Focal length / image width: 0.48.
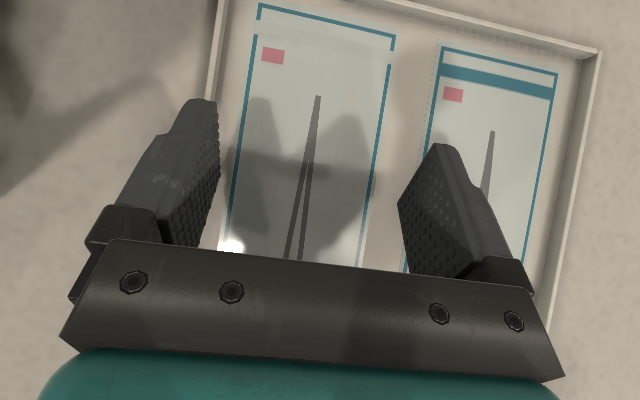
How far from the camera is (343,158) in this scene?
0.16 metres

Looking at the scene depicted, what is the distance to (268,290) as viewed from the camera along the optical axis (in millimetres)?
63

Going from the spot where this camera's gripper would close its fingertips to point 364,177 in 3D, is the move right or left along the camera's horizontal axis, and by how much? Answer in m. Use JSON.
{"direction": "right", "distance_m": 0.023}

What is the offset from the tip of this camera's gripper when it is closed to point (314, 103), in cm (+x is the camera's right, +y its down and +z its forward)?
(-0.3, -3.1, 2.6)

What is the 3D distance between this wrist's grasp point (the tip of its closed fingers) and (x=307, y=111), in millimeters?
38

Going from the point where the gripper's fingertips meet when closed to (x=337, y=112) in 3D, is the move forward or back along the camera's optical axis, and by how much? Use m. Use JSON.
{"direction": "forward", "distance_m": 0.029}

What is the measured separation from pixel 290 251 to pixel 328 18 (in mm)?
118

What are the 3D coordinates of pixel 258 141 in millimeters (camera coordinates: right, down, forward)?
(-30, -29, 156)

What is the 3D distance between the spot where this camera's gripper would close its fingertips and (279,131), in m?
0.04

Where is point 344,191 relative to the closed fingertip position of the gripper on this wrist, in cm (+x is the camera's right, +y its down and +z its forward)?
(1.2, 1.2, 3.2)

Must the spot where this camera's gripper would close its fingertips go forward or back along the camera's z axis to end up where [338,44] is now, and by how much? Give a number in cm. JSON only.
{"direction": "forward", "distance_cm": 2.9}

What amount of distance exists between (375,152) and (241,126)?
0.07 metres

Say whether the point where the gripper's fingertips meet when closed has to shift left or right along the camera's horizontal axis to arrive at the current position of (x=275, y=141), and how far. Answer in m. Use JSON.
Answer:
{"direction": "left", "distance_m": 0.022}

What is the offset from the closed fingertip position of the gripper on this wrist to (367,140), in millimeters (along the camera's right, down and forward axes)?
(24, -14, 34)

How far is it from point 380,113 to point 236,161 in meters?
0.08

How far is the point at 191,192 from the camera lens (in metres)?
0.09

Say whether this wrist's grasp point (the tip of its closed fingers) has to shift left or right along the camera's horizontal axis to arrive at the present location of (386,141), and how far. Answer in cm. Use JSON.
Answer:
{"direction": "right", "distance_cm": 3.5}

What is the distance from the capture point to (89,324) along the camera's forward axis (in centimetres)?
5.3

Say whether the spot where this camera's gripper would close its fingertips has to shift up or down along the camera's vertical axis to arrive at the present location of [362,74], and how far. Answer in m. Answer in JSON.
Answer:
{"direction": "up", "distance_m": 0.047}

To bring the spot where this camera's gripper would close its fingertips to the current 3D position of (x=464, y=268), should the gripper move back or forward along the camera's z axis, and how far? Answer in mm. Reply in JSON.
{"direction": "back", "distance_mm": 38}
